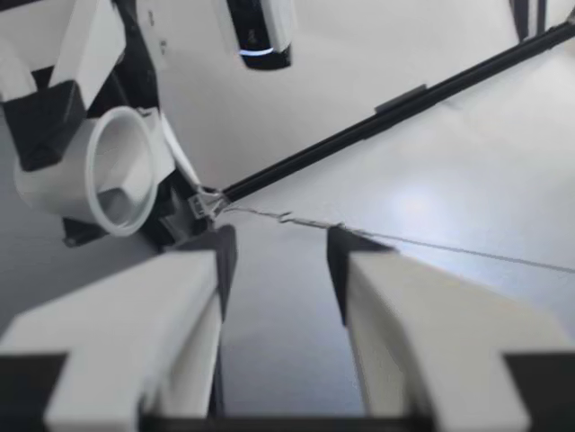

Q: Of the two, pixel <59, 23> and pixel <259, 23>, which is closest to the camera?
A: Pixel <59, 23>.
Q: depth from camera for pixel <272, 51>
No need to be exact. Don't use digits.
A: Twenty-seven centimetres.
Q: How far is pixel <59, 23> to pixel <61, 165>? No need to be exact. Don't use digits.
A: Five centimetres.
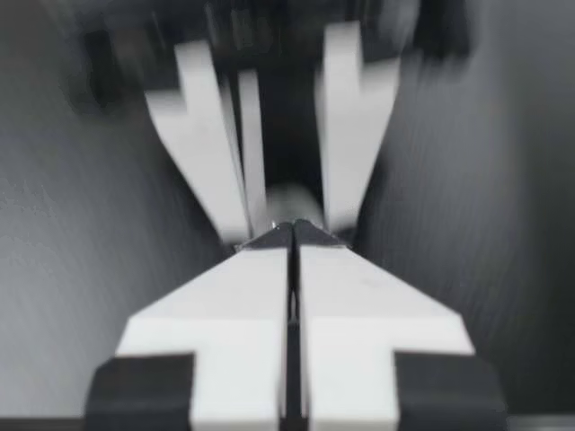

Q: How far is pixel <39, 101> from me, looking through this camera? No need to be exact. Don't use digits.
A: Twenty-nine centimetres.
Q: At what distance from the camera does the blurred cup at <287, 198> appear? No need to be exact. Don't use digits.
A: Twenty-seven centimetres.
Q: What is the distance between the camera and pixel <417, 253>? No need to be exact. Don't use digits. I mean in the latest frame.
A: Twenty-five centimetres.
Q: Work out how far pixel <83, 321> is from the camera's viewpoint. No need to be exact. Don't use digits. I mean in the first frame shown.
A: Seven centimetres.
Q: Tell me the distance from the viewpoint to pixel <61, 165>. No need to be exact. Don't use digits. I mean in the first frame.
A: Fourteen centimetres.
